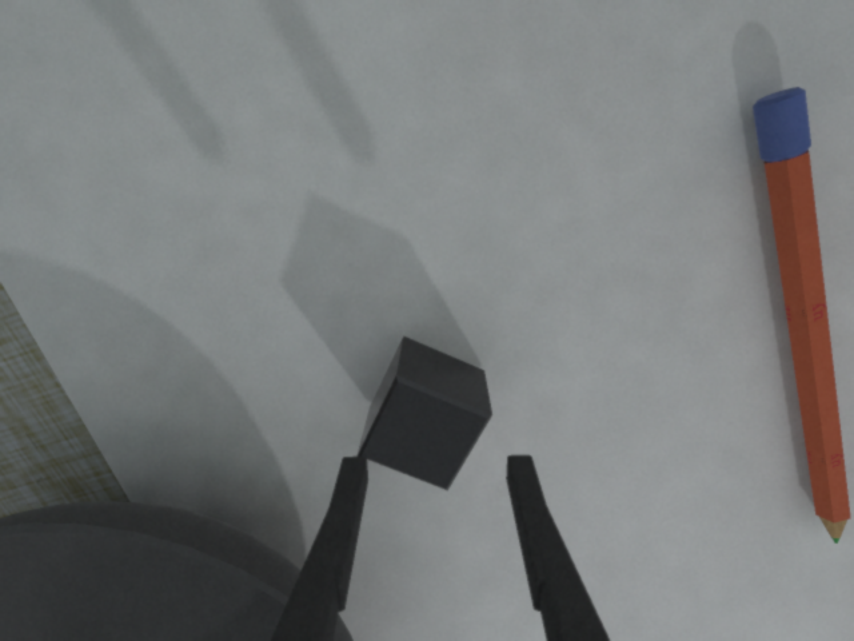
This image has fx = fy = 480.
Operator: Relative to the gripper, how far over to the left or right is the pencil? No need to be exact. Say it as you would aloud.
Robot: right by ten centimetres
Operator: teleop check: sideways distance from claw to the surface at (650,104)? No need to be exact. Say it as you would aloud.
Robot: right by five centimetres
Operator: How far would the fingers have to move in a straight line to touch the surface at (797,533)? No need to be exact. Say it as you would aloud.
Robot: fifteen centimetres
Operator: To aim straight at the pencil, how far up or down in the gripper's own frame should the gripper travel? No need to be exact. Say it as you would aloud.
Robot: up by three centimetres
Operator: With respect to the TCP, which is closer, the surface at (404,170) or the block?
Robot: the block
